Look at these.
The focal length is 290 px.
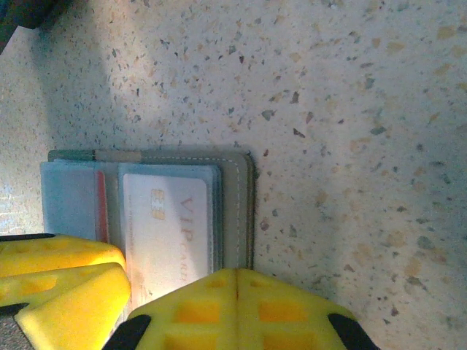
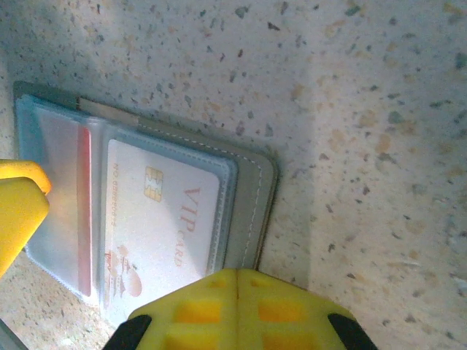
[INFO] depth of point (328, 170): 0.077 m
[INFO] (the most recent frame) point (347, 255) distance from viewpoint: 0.078 m
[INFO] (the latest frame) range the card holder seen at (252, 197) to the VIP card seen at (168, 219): 0.034 m
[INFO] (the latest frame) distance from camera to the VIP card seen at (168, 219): 0.104 m
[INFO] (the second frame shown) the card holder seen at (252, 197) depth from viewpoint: 0.088 m
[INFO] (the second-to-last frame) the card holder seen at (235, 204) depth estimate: 0.093 m
